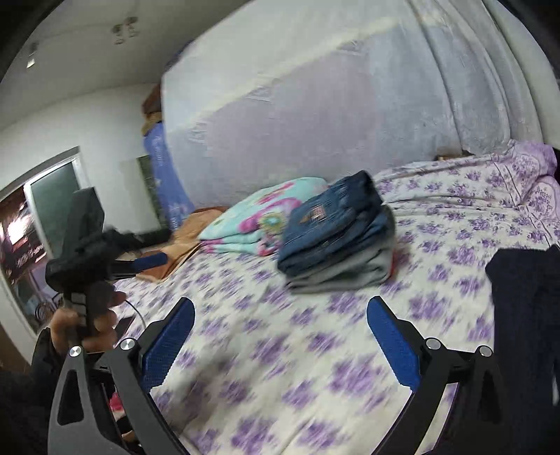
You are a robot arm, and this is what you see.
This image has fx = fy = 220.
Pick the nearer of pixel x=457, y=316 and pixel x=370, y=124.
Pixel x=457, y=316
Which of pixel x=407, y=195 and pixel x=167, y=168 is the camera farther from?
Pixel x=167, y=168
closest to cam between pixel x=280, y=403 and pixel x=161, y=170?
Pixel x=280, y=403
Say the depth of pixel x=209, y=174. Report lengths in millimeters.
1153 millimeters
